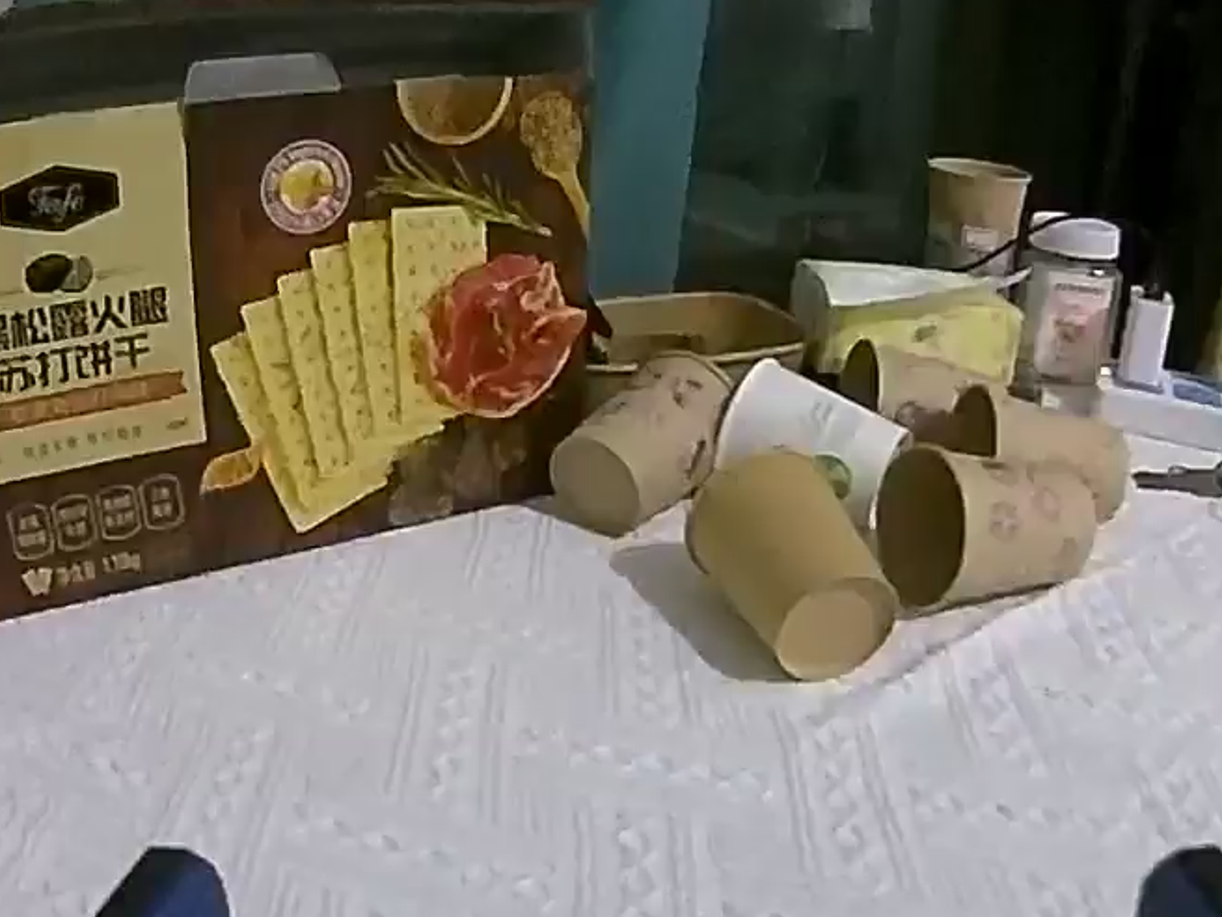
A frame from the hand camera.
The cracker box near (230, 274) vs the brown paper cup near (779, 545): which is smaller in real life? The brown paper cup.
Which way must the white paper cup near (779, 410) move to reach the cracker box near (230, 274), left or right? Left.
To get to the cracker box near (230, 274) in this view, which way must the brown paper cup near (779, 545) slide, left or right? Left.
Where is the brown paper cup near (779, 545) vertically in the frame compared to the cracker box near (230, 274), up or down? Down.
